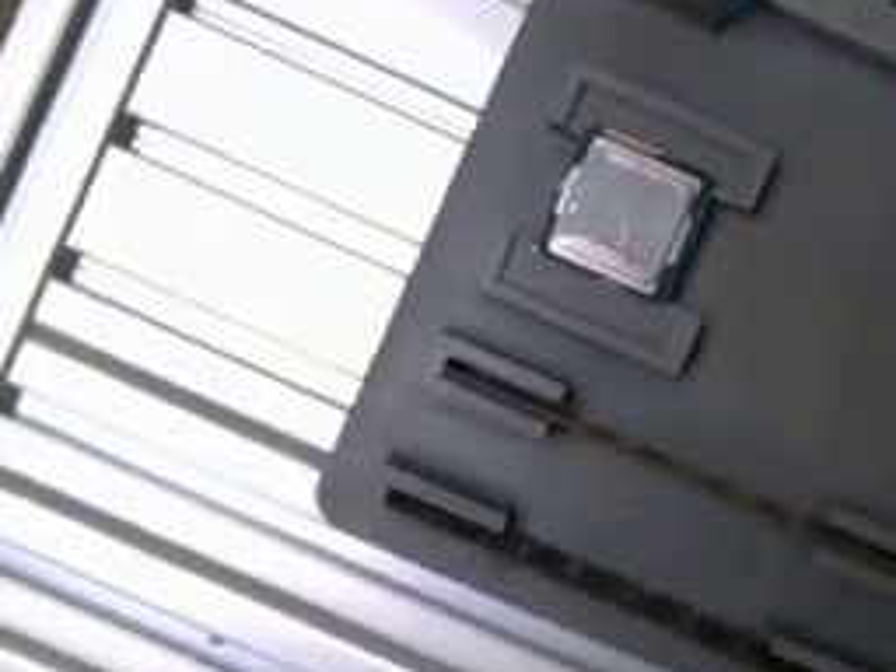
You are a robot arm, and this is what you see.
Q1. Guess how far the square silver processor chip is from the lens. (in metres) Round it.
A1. 0.36 m.

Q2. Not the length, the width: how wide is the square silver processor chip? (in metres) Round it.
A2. 0.04 m.

